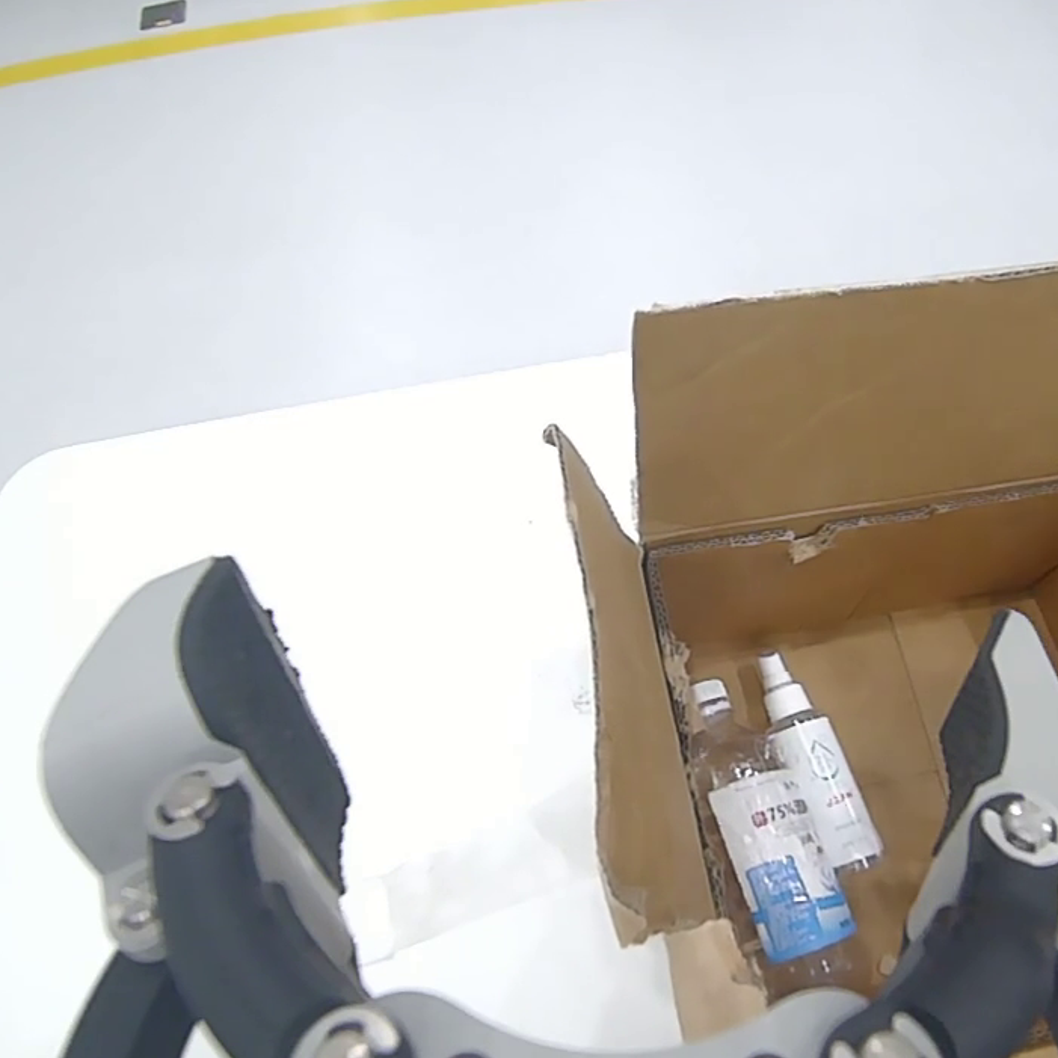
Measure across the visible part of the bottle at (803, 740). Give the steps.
Actual size ≈ 13.8 cm
Endpoints: (763, 654), (864, 869)
Size in pixels = sqrt((864 - 763)^2 + (869 - 654)^2) = 238 px
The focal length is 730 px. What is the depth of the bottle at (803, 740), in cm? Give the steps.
Distance = focal length * actual size / size in pixels = 730 * 13.8 / 238 = 42.3 cm
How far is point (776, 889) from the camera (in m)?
0.374
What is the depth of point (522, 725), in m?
0.469
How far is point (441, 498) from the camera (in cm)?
53.4
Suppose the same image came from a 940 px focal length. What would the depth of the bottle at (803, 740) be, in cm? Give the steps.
Distance = focal length * actual size / size in pixels = 940 * 13.8 / 238 = 54.5 cm
